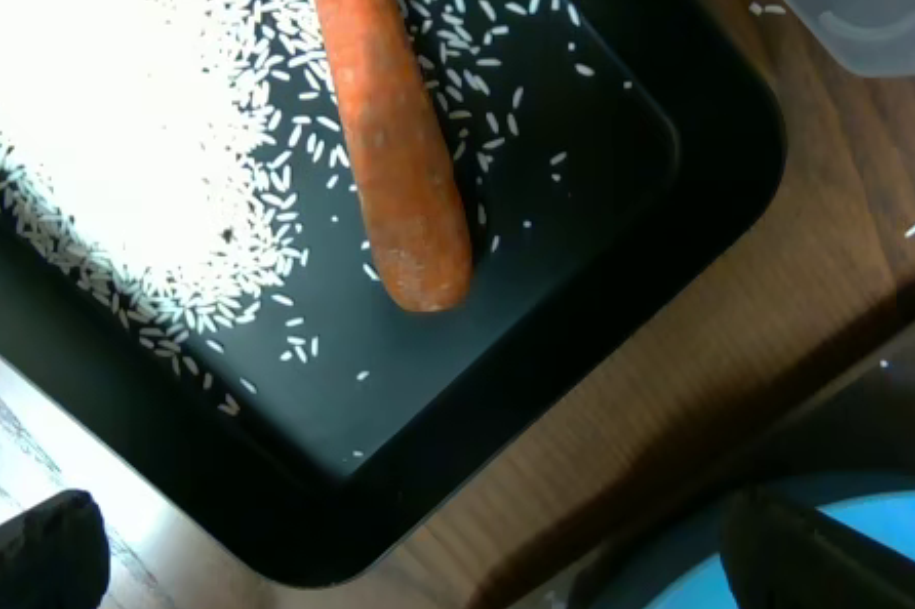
1. Compute the distance along the gripper's forward axis from the finger tips to the small orange carrot stick.
A. 71 millimeters
B. 30 millimeters
C. 108 millimeters
D. 46 millimeters
C. 108 millimeters
2. What side-to-side motion aligns the claw with the small orange carrot stick, in millimeters?
Left 5 millimeters.
3. As seen by the hand camera, should the hand move up or down to line up on the small orange carrot stick?
A. down
B. up
B. up
